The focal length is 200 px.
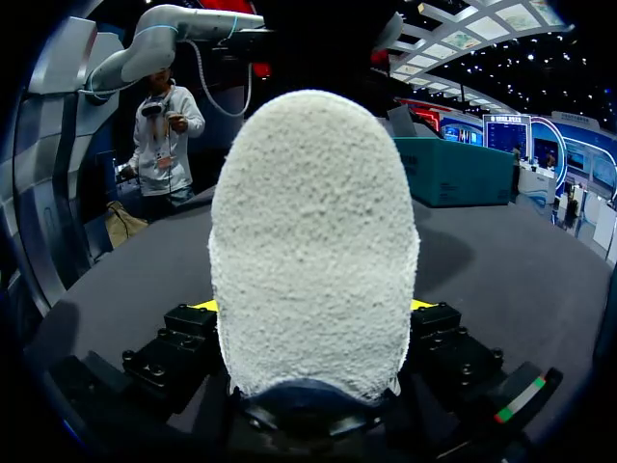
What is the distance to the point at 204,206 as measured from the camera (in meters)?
0.451

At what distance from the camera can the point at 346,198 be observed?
5.0 cm

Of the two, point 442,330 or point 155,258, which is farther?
point 155,258

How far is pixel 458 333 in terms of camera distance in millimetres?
56

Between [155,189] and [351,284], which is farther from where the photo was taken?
[155,189]

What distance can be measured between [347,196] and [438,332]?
66 millimetres

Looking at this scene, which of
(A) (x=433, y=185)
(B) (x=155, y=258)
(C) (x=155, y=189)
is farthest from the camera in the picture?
(C) (x=155, y=189)

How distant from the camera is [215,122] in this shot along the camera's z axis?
2.232 meters

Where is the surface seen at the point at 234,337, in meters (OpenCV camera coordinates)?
(-0.023, 0.035, 0.051)

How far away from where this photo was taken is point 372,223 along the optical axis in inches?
2.00

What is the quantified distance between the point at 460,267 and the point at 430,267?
0.038 m

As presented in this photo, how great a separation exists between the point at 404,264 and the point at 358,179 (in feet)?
0.089

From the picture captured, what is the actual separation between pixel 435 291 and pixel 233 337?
17.1 cm

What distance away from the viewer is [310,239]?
4.9 cm

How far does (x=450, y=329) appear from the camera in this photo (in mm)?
60

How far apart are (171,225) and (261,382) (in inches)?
15.92

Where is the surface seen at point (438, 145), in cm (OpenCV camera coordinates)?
(24.0, -14.7, 31.7)

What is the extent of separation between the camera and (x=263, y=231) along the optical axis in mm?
51

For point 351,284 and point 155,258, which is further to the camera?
point 155,258

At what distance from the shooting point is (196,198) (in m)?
0.554

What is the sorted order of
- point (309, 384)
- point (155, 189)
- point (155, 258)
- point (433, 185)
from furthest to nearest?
point (155, 189), point (433, 185), point (155, 258), point (309, 384)

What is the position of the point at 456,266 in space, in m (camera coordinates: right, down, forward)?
(0.159, 0.049, 0.182)

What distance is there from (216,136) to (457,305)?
9.280 ft
